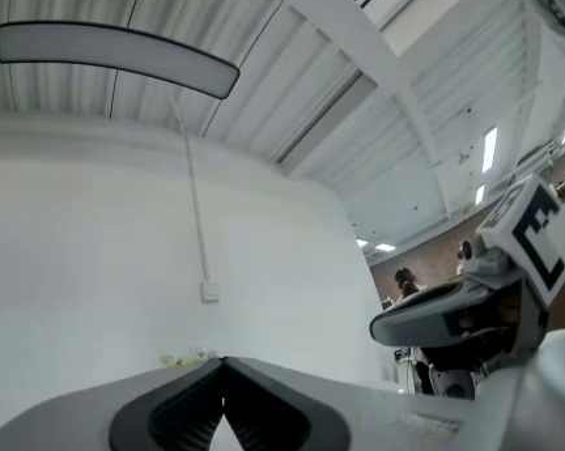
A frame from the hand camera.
> Let me know whether the spot at column 331, row 166 is farther from the camera than 1.1 m. Reply YES or NO.
YES
> Between the spot at column 123, row 141 and the spot at column 359, row 266, which is at greater depth?
The spot at column 359, row 266
> From where this photo was taken, how far away is the spot at column 243, row 264?
1.10 m
> Let me know the depth of the spot at column 207, row 201.
1.18 m
> Guess how far the spot at column 211, row 177 is from the lens.
1.33 m
> What's the distance between the spot at column 359, row 266 and the spot at column 211, row 177?
1.79 m
> In this image, is the spot at column 263, row 264 over 3 m away from the camera? Reply YES or NO.
NO
> If you stretched a string from the spot at column 123, row 141 straight to the spot at column 207, row 201, how long would it be?
0.70 m
